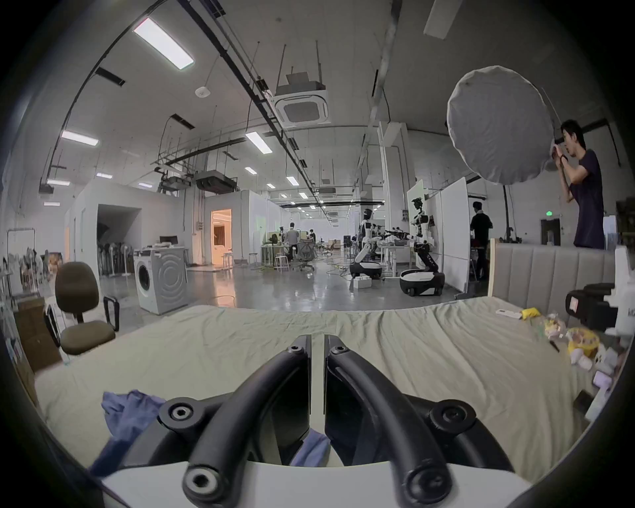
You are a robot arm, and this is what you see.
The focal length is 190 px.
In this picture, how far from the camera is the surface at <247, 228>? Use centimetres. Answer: 685.3
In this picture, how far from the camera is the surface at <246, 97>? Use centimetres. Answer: 377.6
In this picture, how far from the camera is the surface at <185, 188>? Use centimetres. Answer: 614.0
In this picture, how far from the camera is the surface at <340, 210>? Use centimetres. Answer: 733.2
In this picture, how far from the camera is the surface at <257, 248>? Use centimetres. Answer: 722.5
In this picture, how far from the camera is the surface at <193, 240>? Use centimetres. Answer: 635.9
